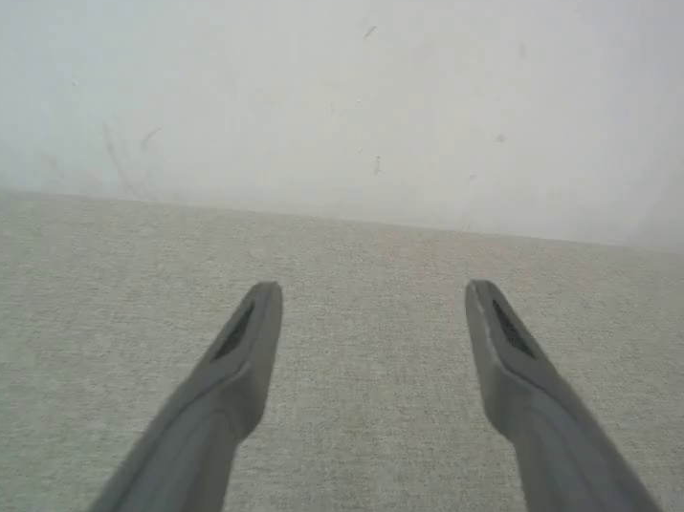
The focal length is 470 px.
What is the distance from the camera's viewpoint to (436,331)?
0.870ft

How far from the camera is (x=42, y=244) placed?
1.012ft

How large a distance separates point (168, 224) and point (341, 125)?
0.21 metres

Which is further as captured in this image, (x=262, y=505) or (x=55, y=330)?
(x=55, y=330)

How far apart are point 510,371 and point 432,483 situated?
13.2cm

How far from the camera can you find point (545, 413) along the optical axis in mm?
70

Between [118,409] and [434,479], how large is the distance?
132 millimetres

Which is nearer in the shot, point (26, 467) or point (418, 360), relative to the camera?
point (26, 467)

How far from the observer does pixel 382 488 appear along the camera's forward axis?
0.19 m

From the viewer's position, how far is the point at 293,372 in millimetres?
231

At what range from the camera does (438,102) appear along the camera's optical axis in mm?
467

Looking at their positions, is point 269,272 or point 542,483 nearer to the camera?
point 542,483

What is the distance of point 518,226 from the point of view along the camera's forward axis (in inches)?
22.14

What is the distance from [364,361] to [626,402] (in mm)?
136

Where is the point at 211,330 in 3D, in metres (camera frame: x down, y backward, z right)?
(0.038, -0.251, -0.065)

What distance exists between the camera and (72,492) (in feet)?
0.58

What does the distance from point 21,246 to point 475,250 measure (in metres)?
0.30

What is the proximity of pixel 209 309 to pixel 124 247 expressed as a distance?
8.8 cm

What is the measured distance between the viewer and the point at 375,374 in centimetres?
23.4

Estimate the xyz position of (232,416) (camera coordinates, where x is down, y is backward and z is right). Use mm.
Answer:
(28, -88, -19)

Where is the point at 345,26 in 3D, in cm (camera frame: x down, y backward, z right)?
(-21.1, -42.4, 0.3)

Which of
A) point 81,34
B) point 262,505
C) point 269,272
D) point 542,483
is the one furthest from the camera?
point 81,34

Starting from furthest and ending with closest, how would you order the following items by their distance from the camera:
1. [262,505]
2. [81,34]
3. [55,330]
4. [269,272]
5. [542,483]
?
[81,34] > [269,272] > [55,330] > [262,505] > [542,483]
